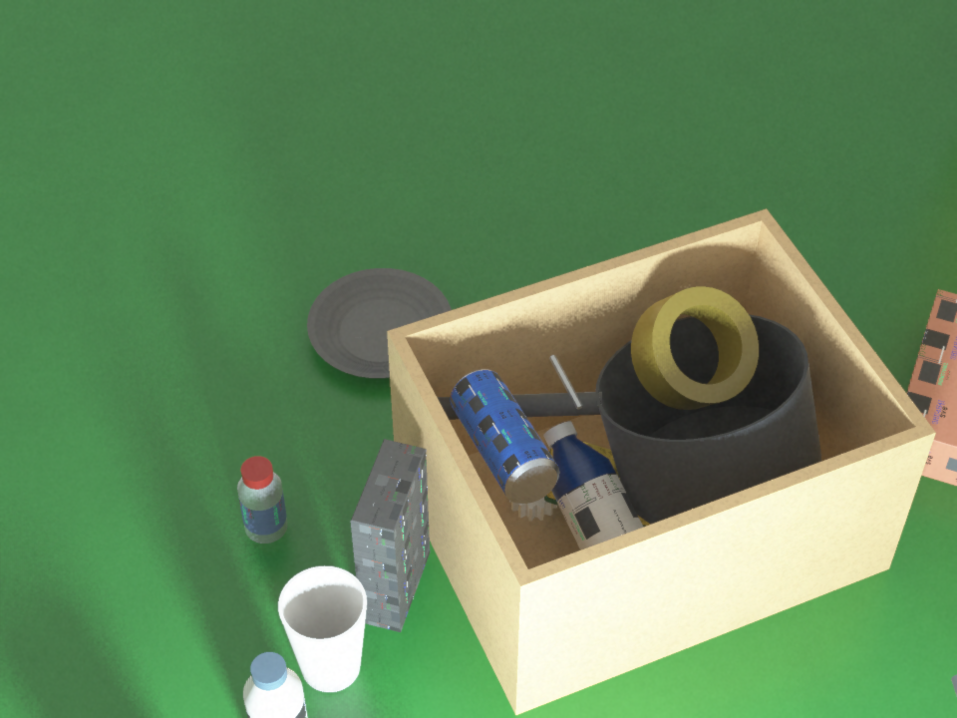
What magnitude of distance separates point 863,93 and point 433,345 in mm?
798

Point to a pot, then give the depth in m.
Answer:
[701, 463], 1.521 m

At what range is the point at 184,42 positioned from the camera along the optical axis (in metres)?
2.165

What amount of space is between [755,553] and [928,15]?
3.218 ft

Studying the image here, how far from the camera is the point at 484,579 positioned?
4.938 feet

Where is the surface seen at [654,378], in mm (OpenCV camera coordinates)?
(165, 18, 1592)

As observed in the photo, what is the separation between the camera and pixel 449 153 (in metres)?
2.035

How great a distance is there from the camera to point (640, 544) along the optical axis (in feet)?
4.662

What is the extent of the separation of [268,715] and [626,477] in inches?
15.76

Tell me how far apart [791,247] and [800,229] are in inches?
13.03

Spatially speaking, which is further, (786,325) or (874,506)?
(786,325)

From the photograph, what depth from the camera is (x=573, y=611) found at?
1.459 metres

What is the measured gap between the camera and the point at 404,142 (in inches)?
80.61

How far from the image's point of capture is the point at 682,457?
152.2 centimetres

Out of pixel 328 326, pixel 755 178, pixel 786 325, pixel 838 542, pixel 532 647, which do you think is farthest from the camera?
pixel 755 178

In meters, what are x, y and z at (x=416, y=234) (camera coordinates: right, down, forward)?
(-0.072, -0.142, 1.949)

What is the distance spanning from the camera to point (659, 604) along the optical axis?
4.971ft

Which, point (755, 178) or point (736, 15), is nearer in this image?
point (755, 178)
